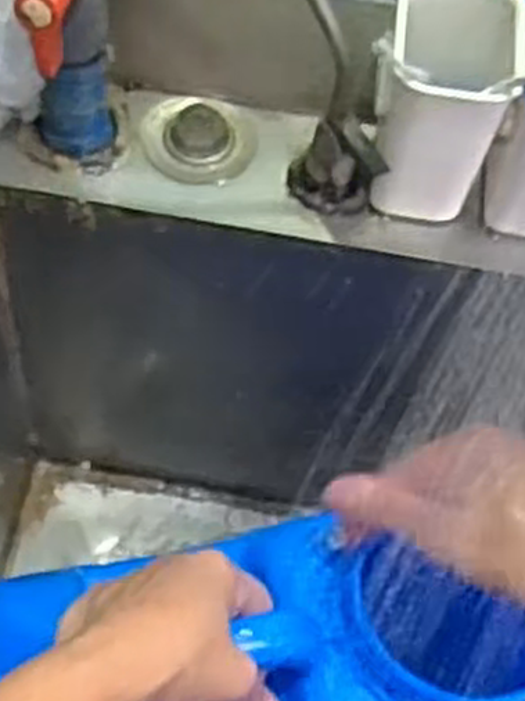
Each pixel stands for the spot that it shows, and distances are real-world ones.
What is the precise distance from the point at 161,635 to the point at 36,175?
13.68 inches

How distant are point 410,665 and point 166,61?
0.417 metres

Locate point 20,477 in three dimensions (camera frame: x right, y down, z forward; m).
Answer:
(-0.225, 0.117, 0.963)

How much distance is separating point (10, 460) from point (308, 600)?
0.498 m

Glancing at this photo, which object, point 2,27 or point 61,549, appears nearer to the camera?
point 2,27

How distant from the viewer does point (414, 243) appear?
0.684 m

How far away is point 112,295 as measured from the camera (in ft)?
3.657

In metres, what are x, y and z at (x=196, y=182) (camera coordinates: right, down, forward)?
(-0.044, -0.107, 0.697)

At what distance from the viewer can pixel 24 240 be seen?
3.498 ft

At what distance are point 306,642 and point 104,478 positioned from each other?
492 mm

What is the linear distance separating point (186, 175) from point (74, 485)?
1.270ft

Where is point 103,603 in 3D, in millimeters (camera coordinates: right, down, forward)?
(-72, 114, 467)

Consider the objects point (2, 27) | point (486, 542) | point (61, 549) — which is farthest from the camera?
point (61, 549)

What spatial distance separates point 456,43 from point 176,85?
7.38 inches

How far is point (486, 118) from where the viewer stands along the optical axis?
60.1cm

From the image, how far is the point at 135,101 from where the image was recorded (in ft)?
2.346

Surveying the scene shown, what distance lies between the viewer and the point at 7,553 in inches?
37.21

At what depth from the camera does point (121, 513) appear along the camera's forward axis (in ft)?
3.147

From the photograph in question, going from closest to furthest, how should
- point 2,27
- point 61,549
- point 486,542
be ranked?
point 486,542
point 2,27
point 61,549

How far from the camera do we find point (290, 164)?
2.268 ft

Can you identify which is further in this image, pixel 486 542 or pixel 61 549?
pixel 61 549

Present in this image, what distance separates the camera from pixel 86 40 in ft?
2.086
